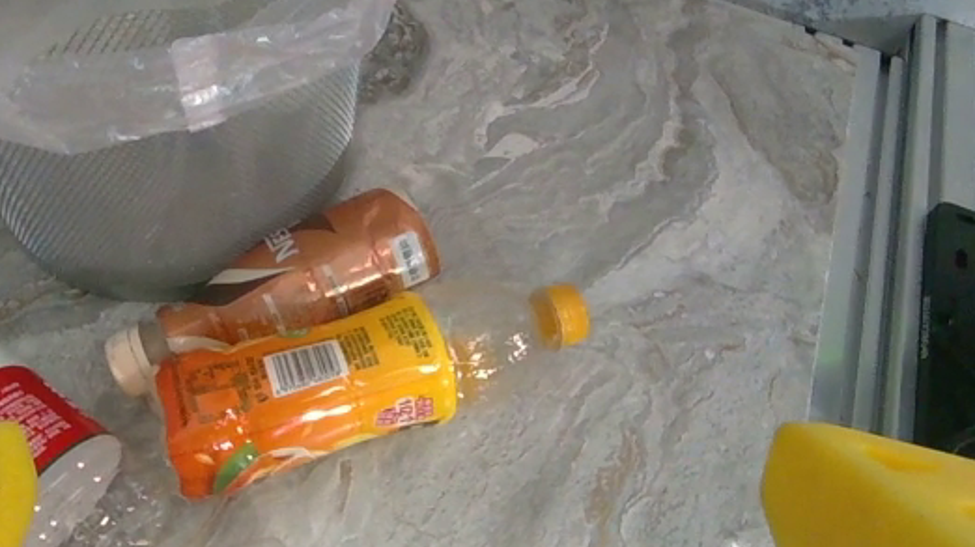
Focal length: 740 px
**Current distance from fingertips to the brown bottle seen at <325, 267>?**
about 0.256m

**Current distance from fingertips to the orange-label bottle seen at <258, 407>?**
about 0.221m

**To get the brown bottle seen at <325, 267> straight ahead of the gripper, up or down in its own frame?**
down

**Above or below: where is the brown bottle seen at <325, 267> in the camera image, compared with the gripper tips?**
above

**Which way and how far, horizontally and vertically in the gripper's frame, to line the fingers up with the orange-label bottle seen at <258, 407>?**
left by 0.056m, down by 0.139m

